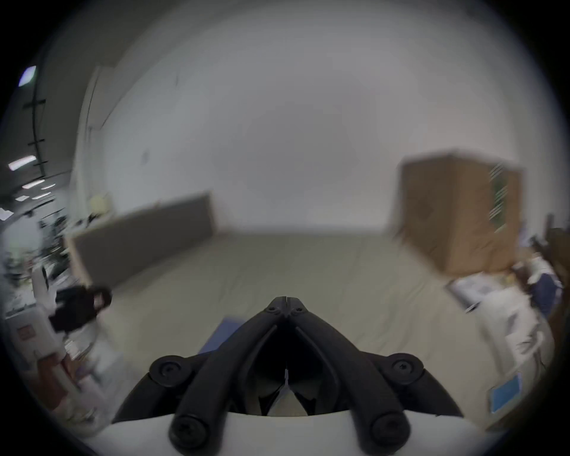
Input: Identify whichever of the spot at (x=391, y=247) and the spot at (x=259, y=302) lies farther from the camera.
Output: spot at (x=391, y=247)
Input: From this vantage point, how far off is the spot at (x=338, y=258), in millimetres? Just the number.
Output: 682
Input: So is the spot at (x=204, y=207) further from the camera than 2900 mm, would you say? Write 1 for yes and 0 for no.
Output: 0
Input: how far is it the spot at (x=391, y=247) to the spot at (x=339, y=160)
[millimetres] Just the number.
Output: 634
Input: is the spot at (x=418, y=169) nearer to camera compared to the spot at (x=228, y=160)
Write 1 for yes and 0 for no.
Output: 1
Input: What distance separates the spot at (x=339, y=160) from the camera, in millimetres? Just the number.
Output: 1005
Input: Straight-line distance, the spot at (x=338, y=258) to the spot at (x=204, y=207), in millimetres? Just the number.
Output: 1090
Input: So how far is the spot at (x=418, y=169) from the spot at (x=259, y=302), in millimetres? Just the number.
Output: 1014
